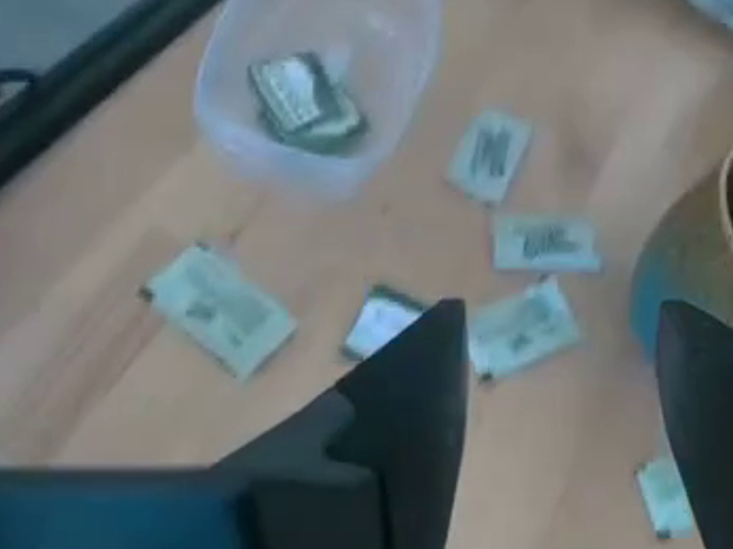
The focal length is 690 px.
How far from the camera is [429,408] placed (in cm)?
8.3

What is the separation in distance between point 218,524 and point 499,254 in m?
0.33

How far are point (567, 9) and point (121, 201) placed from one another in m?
0.31

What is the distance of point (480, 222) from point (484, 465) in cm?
12.6

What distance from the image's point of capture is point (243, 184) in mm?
349

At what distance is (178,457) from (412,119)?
0.21 metres

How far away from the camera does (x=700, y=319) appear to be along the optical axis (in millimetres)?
92

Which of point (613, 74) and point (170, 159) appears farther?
point (613, 74)

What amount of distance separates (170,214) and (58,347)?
0.241 ft

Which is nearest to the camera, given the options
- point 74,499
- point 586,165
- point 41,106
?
point 74,499

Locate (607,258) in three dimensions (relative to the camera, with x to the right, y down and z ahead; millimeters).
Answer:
(134, -9, 365)

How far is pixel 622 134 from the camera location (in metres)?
0.41

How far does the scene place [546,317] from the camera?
1.127 feet

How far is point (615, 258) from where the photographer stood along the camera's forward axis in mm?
366

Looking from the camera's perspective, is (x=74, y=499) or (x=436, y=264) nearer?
(x=74, y=499)

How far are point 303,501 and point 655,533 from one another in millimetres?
311

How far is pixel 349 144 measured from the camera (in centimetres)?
36.5

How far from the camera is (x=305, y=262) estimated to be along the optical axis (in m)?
0.34

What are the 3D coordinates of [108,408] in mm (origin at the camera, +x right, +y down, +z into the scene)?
(-100, 53, 299)

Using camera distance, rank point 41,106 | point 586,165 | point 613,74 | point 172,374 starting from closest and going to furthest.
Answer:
point 172,374 < point 41,106 < point 586,165 < point 613,74

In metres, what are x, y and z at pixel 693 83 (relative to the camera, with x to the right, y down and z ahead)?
(0.226, -0.133, 0.438)

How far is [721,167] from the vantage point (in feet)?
0.85
